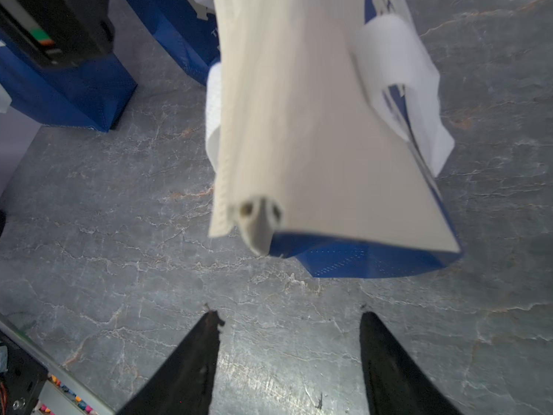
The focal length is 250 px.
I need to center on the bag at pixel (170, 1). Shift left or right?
left

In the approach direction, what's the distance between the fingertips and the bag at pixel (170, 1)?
about 9.6 inches

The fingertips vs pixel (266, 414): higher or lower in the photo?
higher

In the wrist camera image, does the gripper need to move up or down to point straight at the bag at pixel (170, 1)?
up

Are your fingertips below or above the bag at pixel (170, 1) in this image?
below

